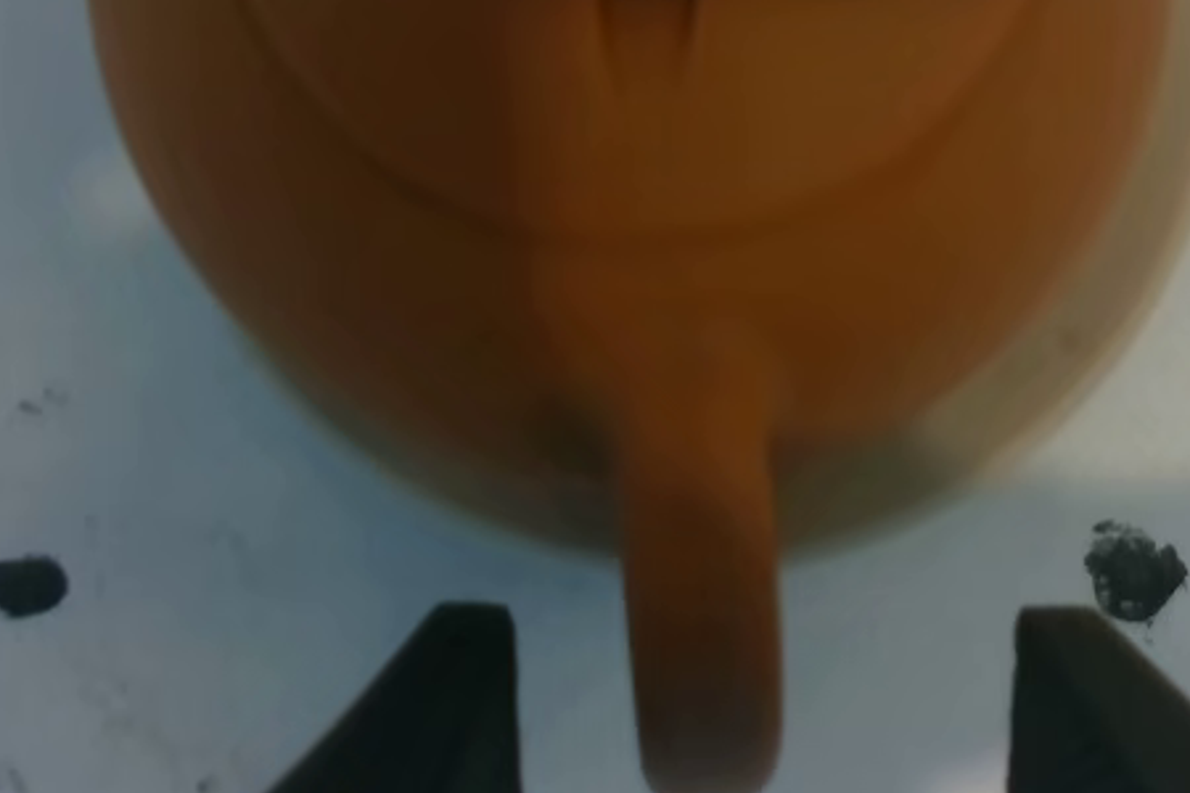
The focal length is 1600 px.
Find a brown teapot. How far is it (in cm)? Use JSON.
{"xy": [633, 25], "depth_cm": 10.5}
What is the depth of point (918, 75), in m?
0.107
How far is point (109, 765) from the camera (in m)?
0.169
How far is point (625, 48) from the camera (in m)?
0.105
